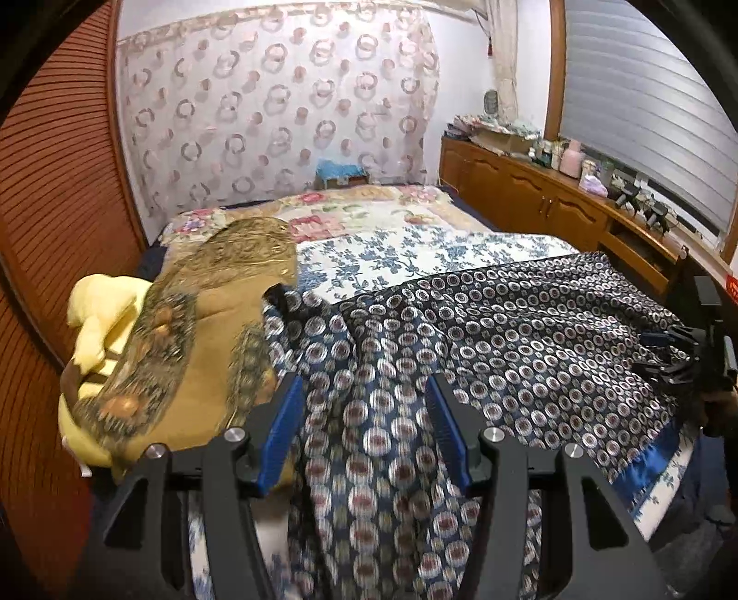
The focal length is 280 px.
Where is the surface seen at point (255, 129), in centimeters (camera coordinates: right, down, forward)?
(-74.8, -117.9, 151.8)

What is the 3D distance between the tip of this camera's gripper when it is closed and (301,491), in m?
0.086

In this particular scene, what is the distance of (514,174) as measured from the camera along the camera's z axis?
1.424 meters

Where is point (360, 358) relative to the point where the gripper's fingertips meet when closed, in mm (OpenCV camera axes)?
(-5, 3, 74)

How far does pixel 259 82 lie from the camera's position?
131.7 centimetres

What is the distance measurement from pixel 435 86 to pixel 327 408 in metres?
2.342

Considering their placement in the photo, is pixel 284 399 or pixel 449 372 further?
pixel 449 372

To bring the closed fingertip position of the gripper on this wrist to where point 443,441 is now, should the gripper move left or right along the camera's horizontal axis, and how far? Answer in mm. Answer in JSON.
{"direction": "right", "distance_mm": 25}

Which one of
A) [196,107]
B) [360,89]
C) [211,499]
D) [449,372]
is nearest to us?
[211,499]

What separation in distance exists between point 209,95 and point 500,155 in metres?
1.922

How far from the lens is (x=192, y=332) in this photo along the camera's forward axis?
21.4cm

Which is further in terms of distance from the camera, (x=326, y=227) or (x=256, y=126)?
(x=256, y=126)

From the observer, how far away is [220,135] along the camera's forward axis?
1446 mm

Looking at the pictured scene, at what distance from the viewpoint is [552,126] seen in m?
1.351

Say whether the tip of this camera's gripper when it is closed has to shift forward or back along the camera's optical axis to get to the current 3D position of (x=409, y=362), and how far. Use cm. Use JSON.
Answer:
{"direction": "forward", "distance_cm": 7.8}

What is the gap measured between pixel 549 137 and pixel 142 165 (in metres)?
2.825

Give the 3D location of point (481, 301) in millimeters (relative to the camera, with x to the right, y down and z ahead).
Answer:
(128, -6, 301)

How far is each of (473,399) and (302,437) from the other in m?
0.139

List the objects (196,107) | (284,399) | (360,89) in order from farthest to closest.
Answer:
(360,89)
(196,107)
(284,399)

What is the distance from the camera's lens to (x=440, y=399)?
0.308ft

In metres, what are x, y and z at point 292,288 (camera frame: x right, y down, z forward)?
(-0.058, -0.014, 0.215)

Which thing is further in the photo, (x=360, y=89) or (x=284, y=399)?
(x=360, y=89)

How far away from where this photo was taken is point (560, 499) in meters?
0.049

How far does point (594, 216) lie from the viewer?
994mm

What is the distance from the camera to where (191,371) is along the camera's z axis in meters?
0.189

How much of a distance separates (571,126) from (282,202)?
1.921 m

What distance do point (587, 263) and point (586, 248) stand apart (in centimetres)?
104.4
